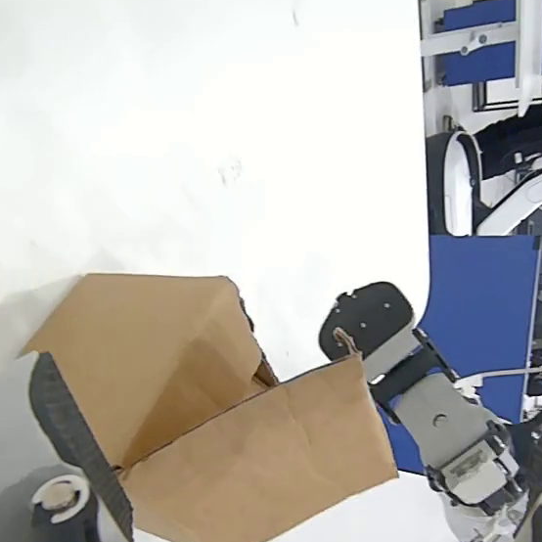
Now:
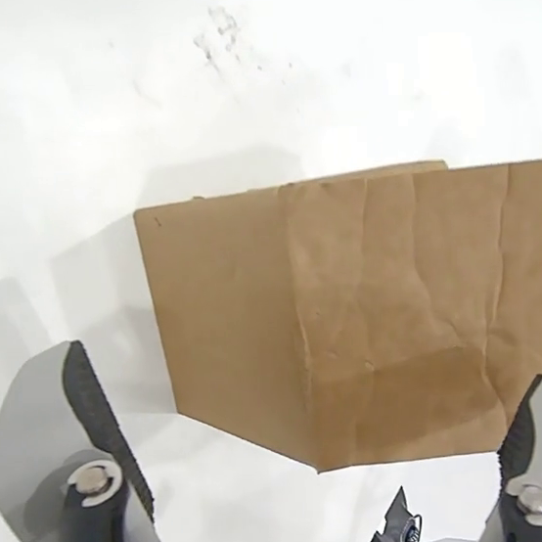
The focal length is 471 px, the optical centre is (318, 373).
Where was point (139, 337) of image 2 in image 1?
hidden
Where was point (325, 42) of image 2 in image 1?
[285, 191]
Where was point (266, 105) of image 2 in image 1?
[248, 219]
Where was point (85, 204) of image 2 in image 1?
[140, 249]
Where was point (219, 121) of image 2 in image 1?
[221, 222]
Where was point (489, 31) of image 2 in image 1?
[378, 208]
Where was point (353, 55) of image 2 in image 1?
[299, 203]
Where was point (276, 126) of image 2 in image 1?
[251, 234]
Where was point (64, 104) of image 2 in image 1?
[144, 187]
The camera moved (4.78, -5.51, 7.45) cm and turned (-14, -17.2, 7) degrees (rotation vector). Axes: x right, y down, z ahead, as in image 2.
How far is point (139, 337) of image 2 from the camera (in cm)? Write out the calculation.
Same point in image 1: hidden, so can't triangulate
Estimated depth: about 17.5 cm
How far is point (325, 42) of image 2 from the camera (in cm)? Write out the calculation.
Same point in image 1: (285, 191)
Lens distortion: too large to triangulate
Estimated depth: about 21.9 cm
